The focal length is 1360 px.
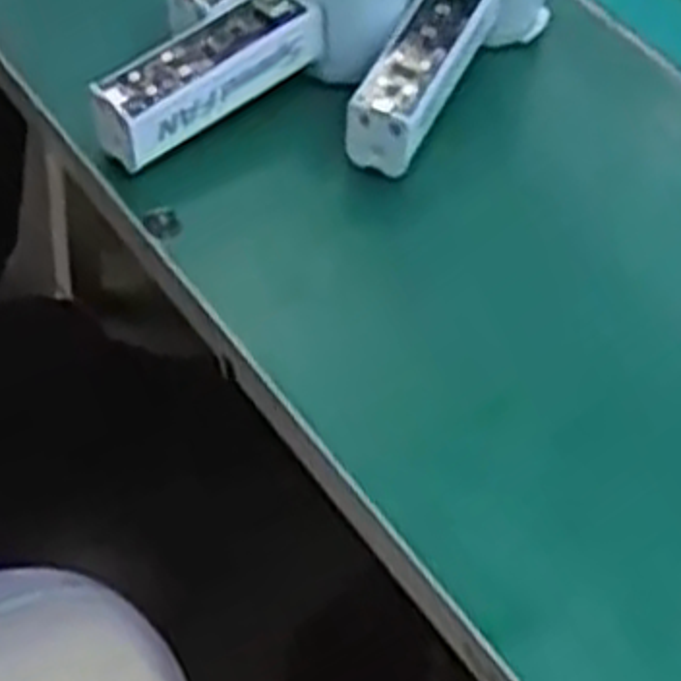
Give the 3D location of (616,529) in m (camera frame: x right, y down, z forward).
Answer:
(0.125, 0.085, 0.619)

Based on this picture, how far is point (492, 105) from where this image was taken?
2.037 ft

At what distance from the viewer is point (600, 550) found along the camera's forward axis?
0.62 m

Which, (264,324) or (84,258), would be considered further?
(84,258)

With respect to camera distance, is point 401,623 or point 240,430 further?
point 240,430

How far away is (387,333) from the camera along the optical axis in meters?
0.59

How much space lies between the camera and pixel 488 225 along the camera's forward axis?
0.60 metres

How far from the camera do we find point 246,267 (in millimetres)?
557

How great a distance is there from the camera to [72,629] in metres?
0.51

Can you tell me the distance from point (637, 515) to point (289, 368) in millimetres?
176

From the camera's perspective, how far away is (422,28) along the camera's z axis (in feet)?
1.90

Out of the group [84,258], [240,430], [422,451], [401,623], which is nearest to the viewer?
[422,451]

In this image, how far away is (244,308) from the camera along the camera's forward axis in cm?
56.1

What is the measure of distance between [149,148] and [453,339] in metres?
0.16

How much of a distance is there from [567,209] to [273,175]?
0.14 meters

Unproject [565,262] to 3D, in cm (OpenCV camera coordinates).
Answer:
(10.0, -3.4, 61.4)

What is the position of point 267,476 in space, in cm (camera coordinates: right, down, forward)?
(-4.9, 9.3, 92.5)

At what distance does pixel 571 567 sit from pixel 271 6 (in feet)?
0.90

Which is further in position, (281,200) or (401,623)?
(401,623)

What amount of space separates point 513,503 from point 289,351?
0.413 ft

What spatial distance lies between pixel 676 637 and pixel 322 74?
294 mm

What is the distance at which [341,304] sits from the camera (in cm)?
57.7

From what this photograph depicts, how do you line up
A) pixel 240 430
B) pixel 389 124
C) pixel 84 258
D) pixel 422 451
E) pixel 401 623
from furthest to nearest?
pixel 84 258, pixel 240 430, pixel 401 623, pixel 422 451, pixel 389 124
